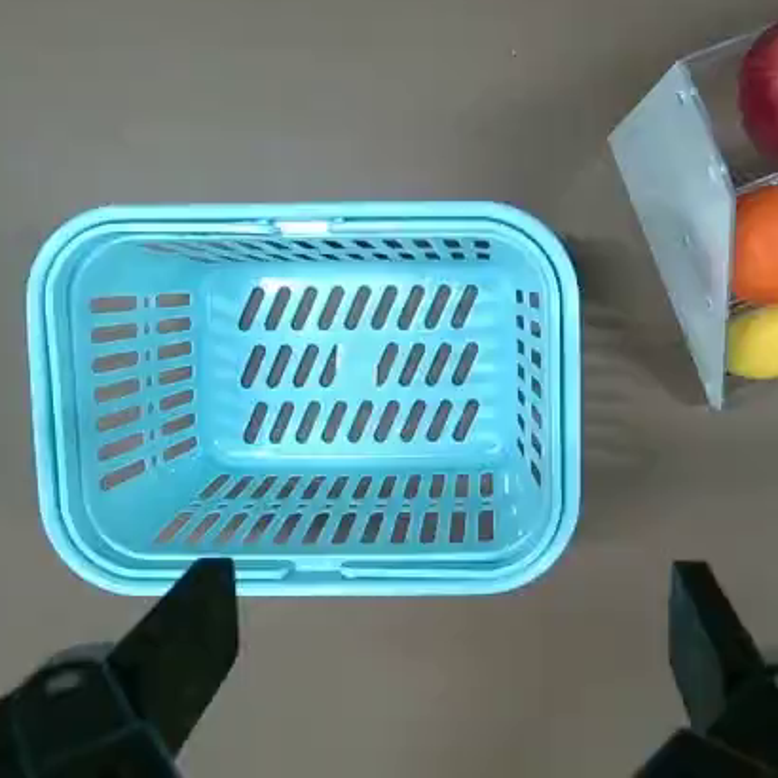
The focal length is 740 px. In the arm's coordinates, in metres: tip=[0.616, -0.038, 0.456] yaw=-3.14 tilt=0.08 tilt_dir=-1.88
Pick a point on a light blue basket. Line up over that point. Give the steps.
Light blue basket: pixel (304, 222)
Going straight down, the gripper lands at: (483, 365)
Offset right in the picture ~ -0.101 m
Offset up in the picture ~ 0.100 m
Picture right, in the arm's axes = (cos(yaw), sin(yaw)) = (cos(-3.14), sin(-3.14)) = (-1.000, -0.002)
Picture up, in the arm's axes = (-sin(yaw), cos(yaw)) = (0.002, -1.000)
Move = offset right * picture right + offset up * picture up = -0.101 * (-1.000, -0.002) + 0.100 * (0.002, -1.000) = (0.101, -0.100) m
Goal = tip + move = (0.616, -0.038) + (0.101, -0.100) = (0.717, -0.138) m
Length of the move = sqrt(0.101**2 + (-0.100)**2) = 0.142 m
Lined up before the move (within 0.02 m)? 0.142 >= 0.02, so no
